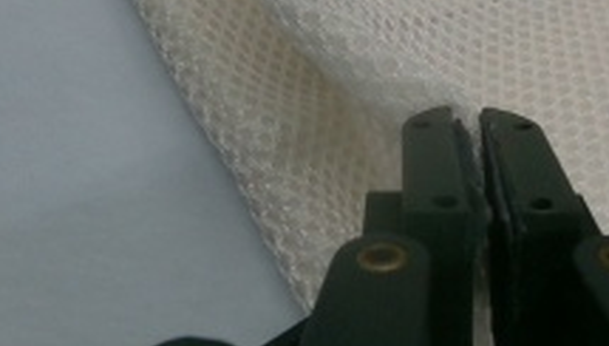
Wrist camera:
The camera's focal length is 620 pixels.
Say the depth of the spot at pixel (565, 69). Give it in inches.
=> 6.5 in
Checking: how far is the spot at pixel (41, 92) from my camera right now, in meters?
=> 0.142 m
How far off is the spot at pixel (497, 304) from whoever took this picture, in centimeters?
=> 8.2 cm
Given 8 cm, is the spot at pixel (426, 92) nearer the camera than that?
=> no
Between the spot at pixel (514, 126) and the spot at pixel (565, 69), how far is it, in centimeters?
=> 8.3 cm
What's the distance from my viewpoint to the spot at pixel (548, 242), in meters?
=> 0.071 m
